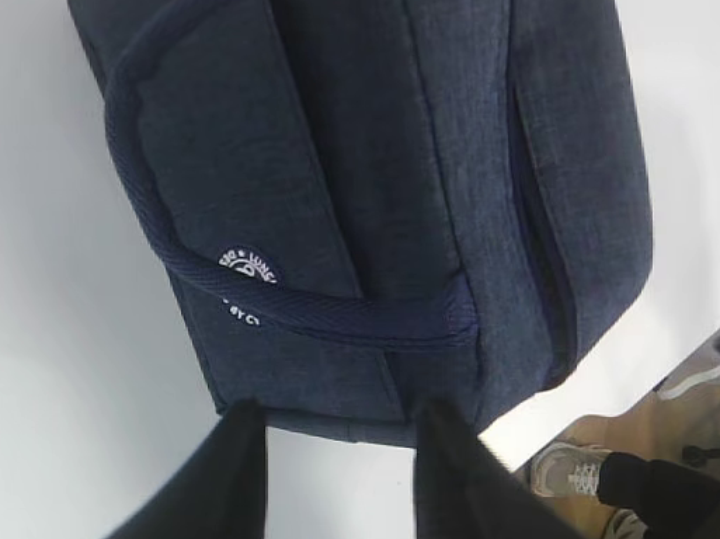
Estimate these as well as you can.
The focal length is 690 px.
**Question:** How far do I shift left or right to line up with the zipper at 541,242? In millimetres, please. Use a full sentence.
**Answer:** Relative to the jaws, the side-to-side position of the zipper at 541,242 is 66 millimeters right.

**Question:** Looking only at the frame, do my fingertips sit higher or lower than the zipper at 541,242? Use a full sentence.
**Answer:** The fingertips are lower in the frame.

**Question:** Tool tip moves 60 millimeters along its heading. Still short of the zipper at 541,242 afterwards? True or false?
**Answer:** true

